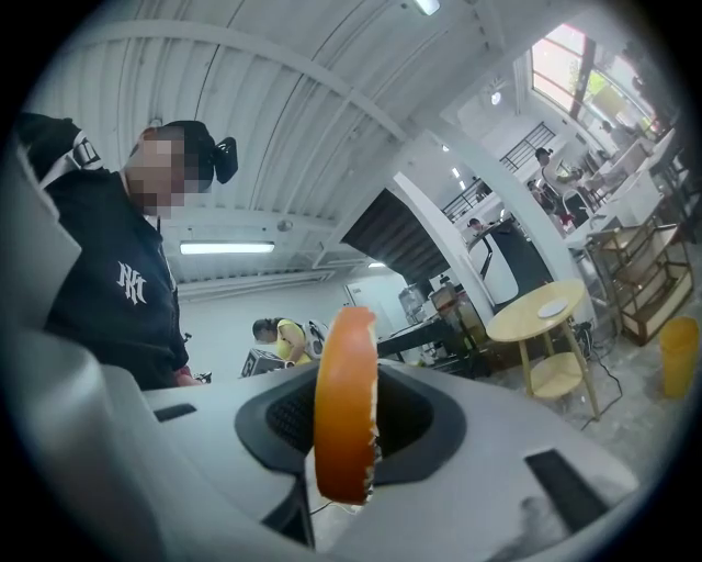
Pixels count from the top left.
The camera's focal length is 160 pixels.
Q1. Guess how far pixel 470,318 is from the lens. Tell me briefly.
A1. About 1.50 metres.

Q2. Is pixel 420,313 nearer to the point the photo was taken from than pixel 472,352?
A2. no

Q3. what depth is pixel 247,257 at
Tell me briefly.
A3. About 2.54 metres.

